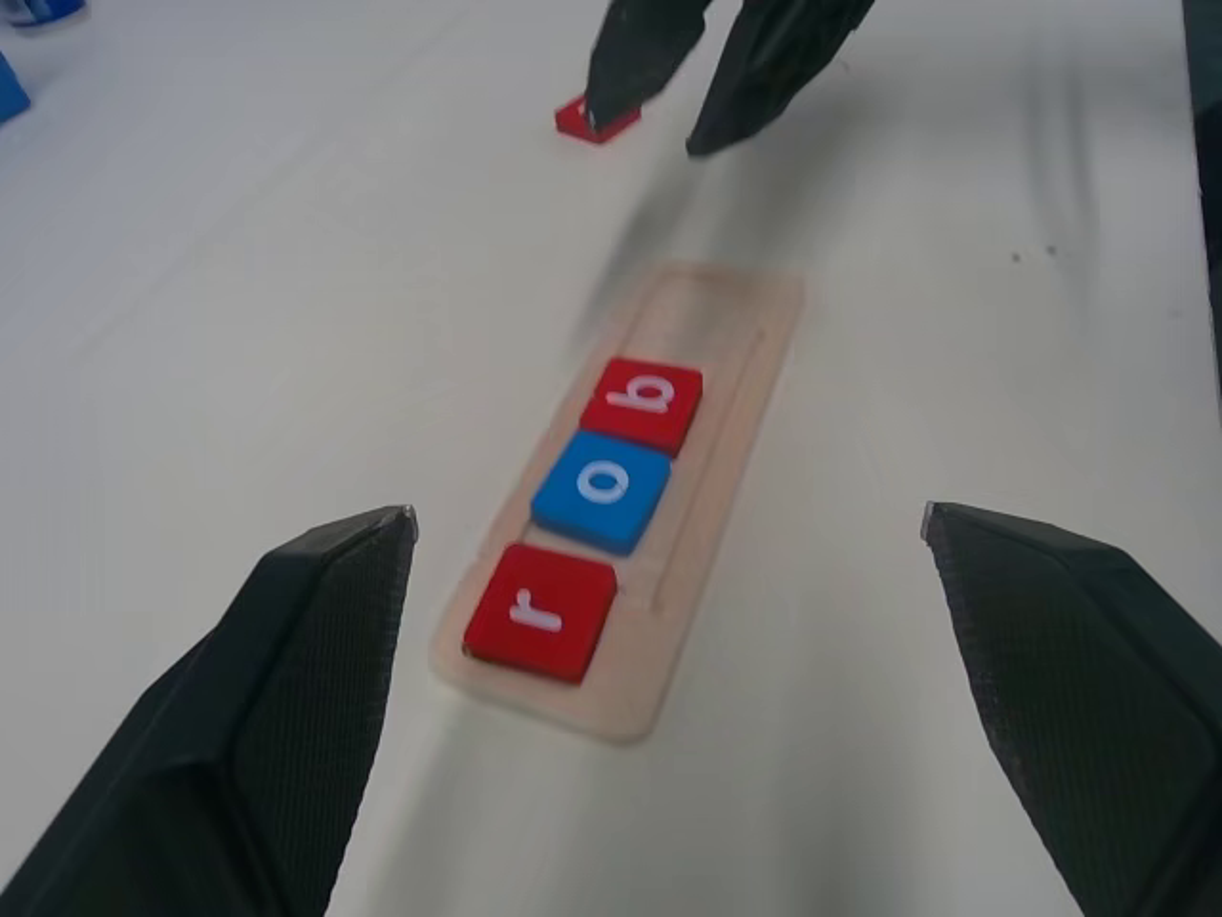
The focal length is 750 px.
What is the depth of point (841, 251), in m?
0.279
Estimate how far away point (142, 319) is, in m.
0.300
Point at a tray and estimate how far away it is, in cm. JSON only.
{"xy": [715, 381], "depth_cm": 24.3}
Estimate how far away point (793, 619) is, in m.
0.192
